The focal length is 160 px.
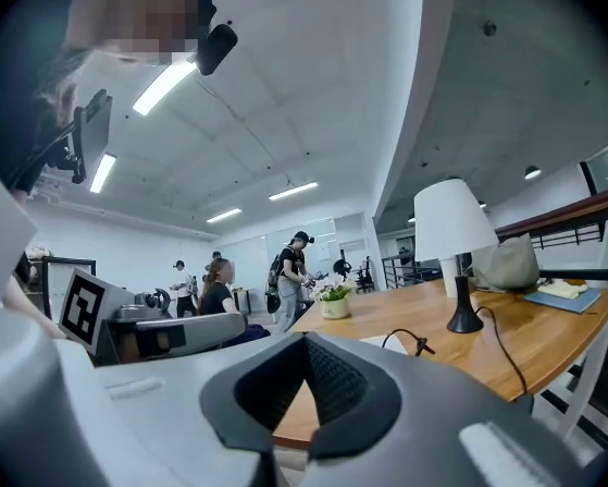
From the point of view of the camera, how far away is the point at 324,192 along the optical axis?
14.589ft

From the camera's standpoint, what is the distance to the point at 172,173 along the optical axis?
3.147 metres

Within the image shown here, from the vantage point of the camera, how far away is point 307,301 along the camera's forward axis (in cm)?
194.0

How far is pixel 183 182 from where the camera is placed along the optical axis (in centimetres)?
357.0

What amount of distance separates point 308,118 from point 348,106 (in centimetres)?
75.5

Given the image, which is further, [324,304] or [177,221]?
[177,221]

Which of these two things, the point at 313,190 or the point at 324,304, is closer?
the point at 324,304

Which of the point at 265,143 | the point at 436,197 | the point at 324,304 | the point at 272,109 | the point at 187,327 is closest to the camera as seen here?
the point at 187,327

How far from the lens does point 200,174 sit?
352.8 centimetres

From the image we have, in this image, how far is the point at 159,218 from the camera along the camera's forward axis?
3.654 metres

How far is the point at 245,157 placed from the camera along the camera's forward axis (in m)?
3.396

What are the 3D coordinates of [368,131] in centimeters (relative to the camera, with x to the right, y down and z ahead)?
(110.9, -197.0, 247.9)

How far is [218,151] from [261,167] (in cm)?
110.9

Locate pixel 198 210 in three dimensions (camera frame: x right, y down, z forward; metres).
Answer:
(-3.482, -1.107, 4.894)

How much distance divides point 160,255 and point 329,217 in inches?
192.03

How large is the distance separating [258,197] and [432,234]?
5.133 m

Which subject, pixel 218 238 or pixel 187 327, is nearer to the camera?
pixel 187 327

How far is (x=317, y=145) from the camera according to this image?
3379mm

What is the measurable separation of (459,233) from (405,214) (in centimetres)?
609.5

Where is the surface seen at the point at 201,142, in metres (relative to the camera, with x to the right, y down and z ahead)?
(-1.983, -1.989, 2.654)

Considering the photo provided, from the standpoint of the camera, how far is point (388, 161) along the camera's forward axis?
6.488 feet

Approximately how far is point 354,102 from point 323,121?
659 millimetres

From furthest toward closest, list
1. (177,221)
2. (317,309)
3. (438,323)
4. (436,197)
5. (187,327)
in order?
(177,221)
(317,309)
(438,323)
(436,197)
(187,327)
